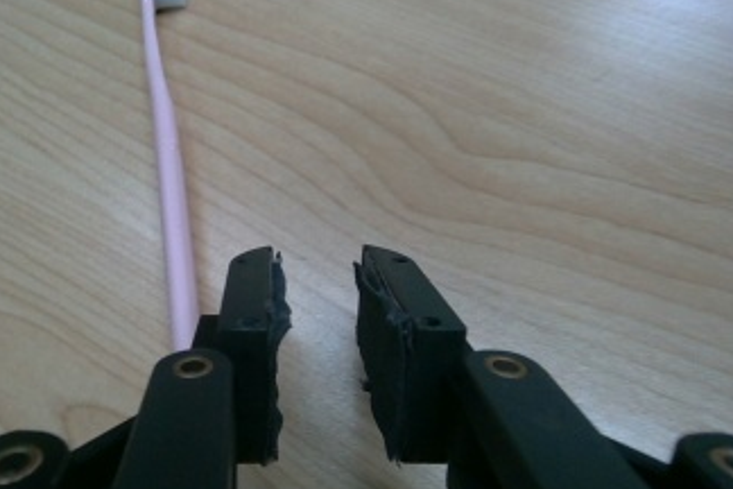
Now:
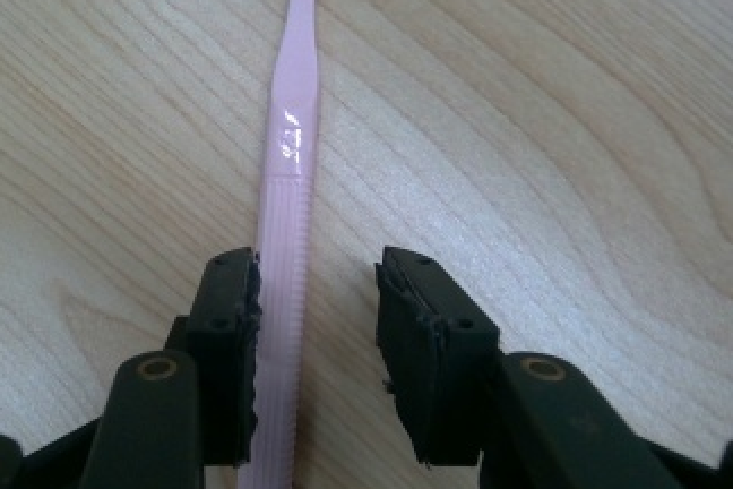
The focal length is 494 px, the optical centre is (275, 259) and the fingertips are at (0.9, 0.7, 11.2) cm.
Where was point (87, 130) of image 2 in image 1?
out of view
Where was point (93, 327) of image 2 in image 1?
out of view
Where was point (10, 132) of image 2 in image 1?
out of view
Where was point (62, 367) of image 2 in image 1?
out of view
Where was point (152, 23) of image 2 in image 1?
[23, 100]
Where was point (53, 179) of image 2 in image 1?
out of view
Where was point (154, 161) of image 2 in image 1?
[20, 185]
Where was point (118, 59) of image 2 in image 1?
out of view
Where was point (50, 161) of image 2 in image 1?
out of view
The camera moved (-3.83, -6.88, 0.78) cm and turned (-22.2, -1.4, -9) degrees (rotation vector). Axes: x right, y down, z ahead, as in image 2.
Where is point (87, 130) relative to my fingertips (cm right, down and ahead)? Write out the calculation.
In image 1: out of view, so can't triangulate
Estimated depth ≈ 13.2 cm
Right of the camera = (x - centre x) × depth / focal length = (87 - 275) × 13.2 / 494 = -5.0 cm
Down from the camera = (y - centre y) × depth / focal length = (130 - 259) × 13.2 / 494 = -3.4 cm
Offset = (right, down, depth) - fingertips = (-5.0, -3.4, 13.2) - (0.9, 0.7, 11.2) = (-5.9, -4.1, 2.0) cm
Would closing now pinch that exact spot? no
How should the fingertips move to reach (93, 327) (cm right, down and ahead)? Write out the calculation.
In image 1: out of view, so can't triangulate
Estimated depth ≈ 12.7 cm
Right of the camera = (x - centre x) × depth / focal length = (93 - 275) × 12.7 / 494 = -4.7 cm
Down from the camera = (y - centre y) × depth / focal length = (327 - 259) × 12.7 / 494 = 1.7 cm
Offset = (right, down, depth) - fingertips = (-4.7, 1.7, 12.7) - (0.9, 0.7, 11.2) = (-5.6, 1.0, 1.5) cm
Would closing now pinch that exact spot? no
